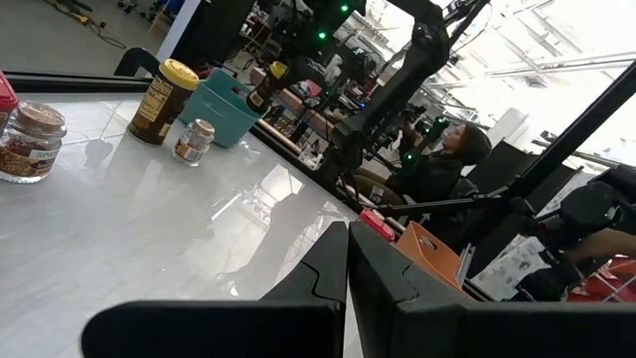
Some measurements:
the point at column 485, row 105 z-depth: 4.11 metres
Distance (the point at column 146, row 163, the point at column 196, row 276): 0.18 metres
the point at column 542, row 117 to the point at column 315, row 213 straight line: 4.11 metres
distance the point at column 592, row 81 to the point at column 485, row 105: 1.07 metres
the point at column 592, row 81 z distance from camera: 3.44 metres
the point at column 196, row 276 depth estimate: 0.30 metres
